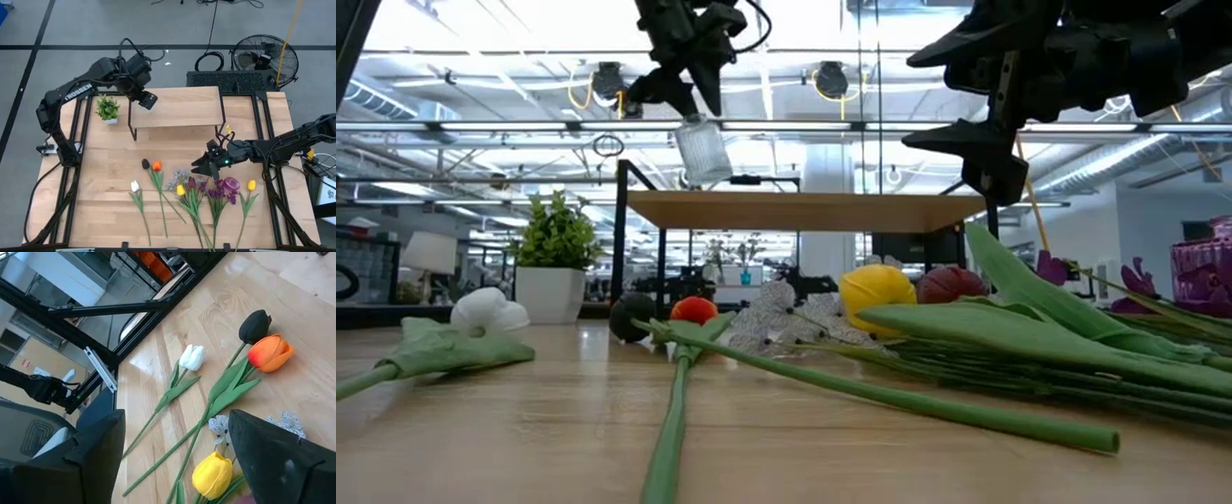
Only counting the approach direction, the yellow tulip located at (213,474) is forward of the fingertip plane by 2.9 inches.
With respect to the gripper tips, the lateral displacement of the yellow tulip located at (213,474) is 1.8 inches to the right.
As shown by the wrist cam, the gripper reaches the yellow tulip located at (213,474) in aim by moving down.
